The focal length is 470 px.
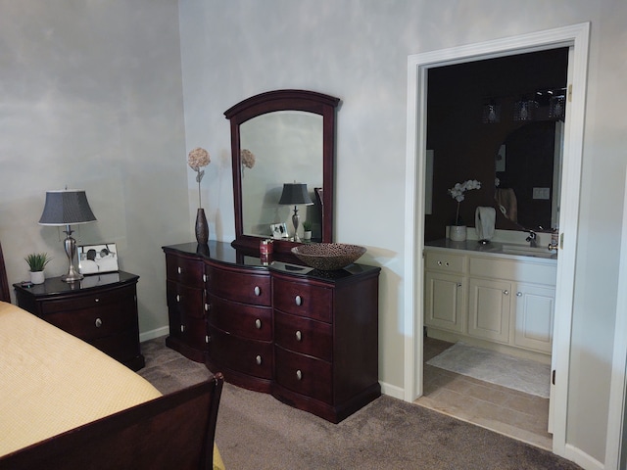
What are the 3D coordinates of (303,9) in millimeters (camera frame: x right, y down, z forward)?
(-71, -1550, 3201)

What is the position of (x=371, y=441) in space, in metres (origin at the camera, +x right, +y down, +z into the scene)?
(0.32, 1.12, 2.53)

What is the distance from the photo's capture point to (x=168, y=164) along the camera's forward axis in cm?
414

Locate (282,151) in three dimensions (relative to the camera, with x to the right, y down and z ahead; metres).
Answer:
(-0.23, -0.62, 3.44)

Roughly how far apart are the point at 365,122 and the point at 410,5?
28.1 inches

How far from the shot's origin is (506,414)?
2822 mm

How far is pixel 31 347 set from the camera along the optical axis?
2107 mm

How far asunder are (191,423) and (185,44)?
3.65 meters

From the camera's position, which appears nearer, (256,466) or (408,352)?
(256,466)

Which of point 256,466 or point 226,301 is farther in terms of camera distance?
point 226,301

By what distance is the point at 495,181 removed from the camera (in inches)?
164

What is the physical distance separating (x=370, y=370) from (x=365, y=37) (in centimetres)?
211

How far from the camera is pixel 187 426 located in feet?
4.28

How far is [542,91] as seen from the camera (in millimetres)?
3756

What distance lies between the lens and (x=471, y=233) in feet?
14.1

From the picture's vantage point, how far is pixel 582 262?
7.34 feet

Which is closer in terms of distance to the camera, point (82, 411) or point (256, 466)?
point (82, 411)

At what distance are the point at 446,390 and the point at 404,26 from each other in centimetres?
234

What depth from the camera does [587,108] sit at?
2.17 metres

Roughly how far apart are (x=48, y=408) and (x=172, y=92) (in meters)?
3.19

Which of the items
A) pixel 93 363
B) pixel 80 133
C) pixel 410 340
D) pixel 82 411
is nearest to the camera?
pixel 82 411

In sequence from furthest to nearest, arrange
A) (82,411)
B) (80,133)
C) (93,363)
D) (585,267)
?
(80,133) → (585,267) → (93,363) → (82,411)

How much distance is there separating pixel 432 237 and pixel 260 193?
69.1 inches
